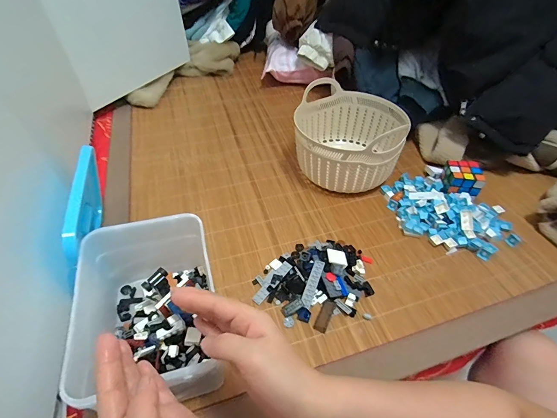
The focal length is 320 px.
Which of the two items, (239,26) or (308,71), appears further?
(239,26)

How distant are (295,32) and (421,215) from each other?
65.1 cm

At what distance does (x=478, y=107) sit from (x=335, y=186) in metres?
0.383

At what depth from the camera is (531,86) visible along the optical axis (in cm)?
62.9

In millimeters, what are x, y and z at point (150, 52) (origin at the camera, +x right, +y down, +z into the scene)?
(-382, -466, 964)

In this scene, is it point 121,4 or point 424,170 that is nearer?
point 424,170

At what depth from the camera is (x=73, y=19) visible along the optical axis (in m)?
0.841

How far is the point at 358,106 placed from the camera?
0.720 metres

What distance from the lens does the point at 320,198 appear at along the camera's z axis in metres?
0.643

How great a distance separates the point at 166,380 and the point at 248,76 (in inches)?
36.54

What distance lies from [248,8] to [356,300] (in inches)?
39.69

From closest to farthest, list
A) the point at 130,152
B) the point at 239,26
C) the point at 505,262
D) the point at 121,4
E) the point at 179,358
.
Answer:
1. the point at 179,358
2. the point at 505,262
3. the point at 130,152
4. the point at 121,4
5. the point at 239,26

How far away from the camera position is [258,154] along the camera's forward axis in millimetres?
740

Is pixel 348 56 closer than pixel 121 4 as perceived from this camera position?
Yes

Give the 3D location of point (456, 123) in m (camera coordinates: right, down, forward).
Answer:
(0.402, -0.193, 0.696)

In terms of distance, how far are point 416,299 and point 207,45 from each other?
93.5cm

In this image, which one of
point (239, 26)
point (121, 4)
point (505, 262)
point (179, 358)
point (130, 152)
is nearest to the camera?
point (179, 358)

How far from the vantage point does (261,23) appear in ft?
3.542

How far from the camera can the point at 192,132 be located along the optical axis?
0.800 meters

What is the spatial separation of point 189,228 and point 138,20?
0.767 m

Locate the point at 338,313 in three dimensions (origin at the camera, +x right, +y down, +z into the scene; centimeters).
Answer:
(9.1, 15.6, 46.9)

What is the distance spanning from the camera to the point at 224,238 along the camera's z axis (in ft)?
1.876

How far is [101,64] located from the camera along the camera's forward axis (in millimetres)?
923
